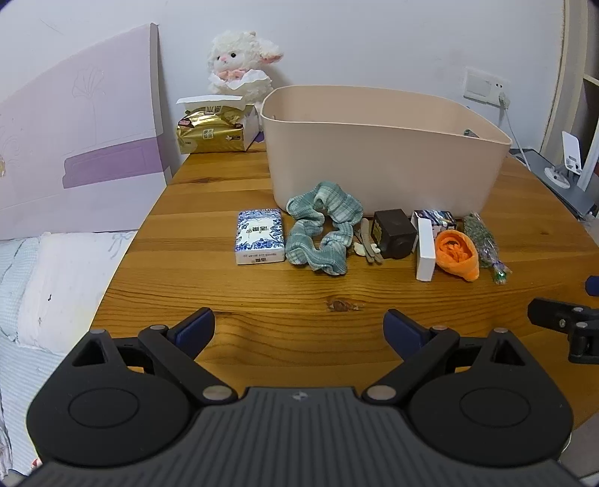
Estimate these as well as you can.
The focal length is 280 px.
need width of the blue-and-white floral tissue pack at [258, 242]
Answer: Approximately 47 millimetres.
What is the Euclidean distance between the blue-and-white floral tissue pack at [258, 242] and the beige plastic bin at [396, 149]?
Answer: Approximately 163 millimetres.
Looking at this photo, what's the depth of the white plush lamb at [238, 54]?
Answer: Approximately 466 millimetres.
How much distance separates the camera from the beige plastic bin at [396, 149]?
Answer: Approximately 251 millimetres.
